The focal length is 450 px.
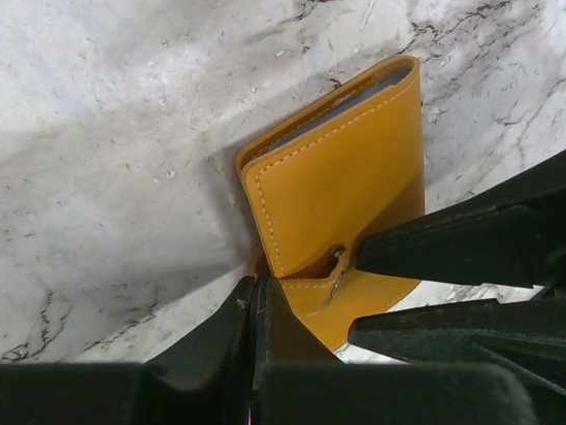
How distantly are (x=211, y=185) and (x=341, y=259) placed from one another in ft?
0.176

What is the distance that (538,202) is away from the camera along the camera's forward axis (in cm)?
13.2

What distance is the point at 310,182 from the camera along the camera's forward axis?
5.42 inches

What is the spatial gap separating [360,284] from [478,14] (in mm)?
117

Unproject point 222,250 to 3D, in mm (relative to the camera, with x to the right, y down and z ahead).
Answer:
(-21, 13, 152)

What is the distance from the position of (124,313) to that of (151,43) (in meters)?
0.080

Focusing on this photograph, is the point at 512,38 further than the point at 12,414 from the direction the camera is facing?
Yes

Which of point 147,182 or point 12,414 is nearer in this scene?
point 12,414

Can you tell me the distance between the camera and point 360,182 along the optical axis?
0.496 ft

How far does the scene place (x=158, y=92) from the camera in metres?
0.117

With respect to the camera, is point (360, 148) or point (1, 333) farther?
point (360, 148)

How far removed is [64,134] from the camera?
4.23 inches

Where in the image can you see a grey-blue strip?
(344,105)

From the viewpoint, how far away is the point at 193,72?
121 mm

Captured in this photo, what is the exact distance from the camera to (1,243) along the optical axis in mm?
109

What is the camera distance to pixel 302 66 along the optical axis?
0.141 metres

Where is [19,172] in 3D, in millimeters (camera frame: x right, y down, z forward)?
(-63, -9, 105)

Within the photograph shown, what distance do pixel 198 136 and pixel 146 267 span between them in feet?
0.142
